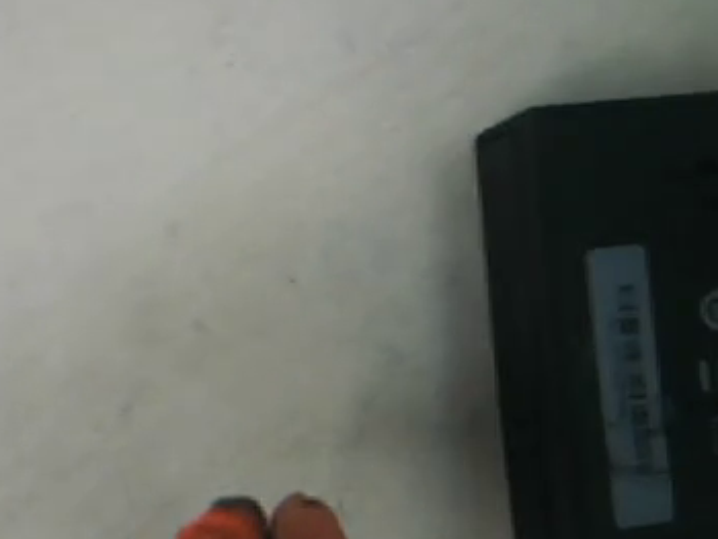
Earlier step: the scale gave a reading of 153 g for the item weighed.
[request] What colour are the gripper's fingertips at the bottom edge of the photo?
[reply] The fingertips are orange-red with some dark parts at the tips.
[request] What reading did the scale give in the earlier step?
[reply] 153 g
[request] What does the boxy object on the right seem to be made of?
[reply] It seems to be made of hard plastic.
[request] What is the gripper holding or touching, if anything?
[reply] Nothing that can be seen
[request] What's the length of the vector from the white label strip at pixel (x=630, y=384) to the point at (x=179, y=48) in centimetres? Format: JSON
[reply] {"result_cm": 8}
